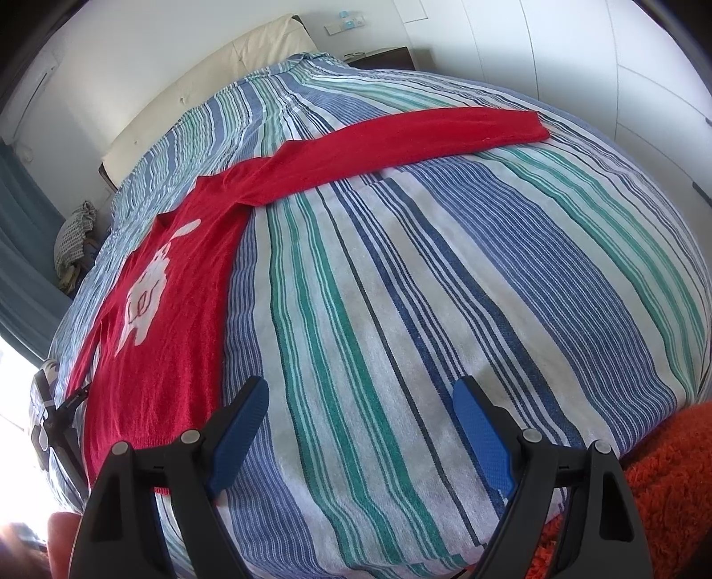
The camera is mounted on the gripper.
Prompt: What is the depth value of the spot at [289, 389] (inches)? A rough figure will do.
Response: 6 in.

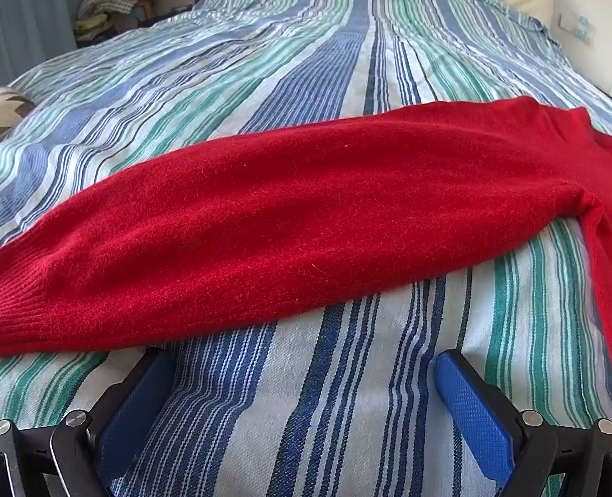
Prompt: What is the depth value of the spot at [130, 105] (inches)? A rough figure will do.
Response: 8 in.

